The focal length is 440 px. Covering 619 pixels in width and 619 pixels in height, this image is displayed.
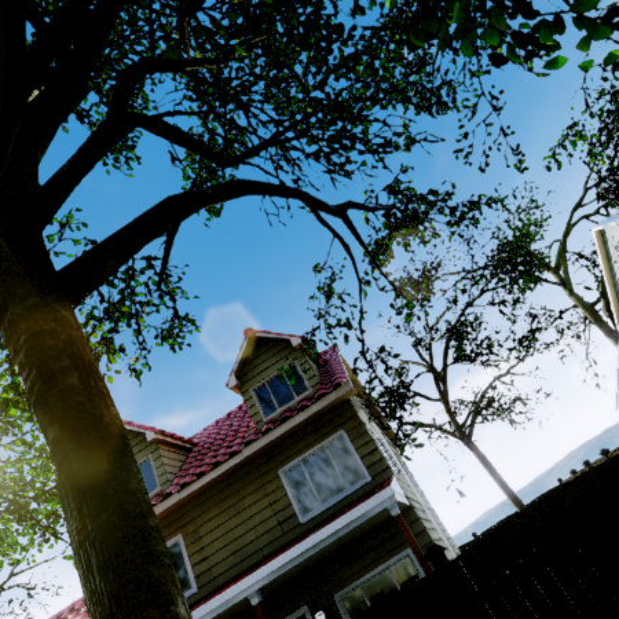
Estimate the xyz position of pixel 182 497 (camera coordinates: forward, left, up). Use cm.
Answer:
(1142, 328, -482)

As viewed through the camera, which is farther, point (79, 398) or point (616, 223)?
point (616, 223)

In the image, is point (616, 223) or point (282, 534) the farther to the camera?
point (616, 223)

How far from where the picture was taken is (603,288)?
3094cm

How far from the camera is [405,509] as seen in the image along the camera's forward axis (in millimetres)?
10063

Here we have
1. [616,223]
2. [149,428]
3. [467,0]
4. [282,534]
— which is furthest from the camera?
[616,223]

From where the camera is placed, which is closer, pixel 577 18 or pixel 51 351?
pixel 577 18

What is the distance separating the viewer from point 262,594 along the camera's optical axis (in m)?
9.55

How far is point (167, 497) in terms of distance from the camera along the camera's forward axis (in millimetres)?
12061

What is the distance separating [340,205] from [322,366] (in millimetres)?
6400

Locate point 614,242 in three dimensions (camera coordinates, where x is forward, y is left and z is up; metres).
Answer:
(19.25, -13.40, 2.95)

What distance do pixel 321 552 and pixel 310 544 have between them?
0.56 metres

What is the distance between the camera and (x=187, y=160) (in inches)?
430

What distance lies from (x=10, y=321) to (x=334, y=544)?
25.9 ft

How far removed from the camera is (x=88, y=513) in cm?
294

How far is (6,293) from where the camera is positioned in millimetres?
3103

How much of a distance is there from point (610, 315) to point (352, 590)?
3031 centimetres

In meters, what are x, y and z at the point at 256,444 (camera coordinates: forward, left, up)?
(11.36, 1.36, -3.47)

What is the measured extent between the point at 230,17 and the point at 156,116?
1394 millimetres

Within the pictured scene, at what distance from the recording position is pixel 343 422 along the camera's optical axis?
449 inches

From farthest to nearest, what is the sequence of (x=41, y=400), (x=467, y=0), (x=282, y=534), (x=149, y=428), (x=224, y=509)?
(x=149, y=428) > (x=224, y=509) > (x=282, y=534) > (x=41, y=400) > (x=467, y=0)

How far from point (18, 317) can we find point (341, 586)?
948 centimetres

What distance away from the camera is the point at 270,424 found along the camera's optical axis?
11.6 meters
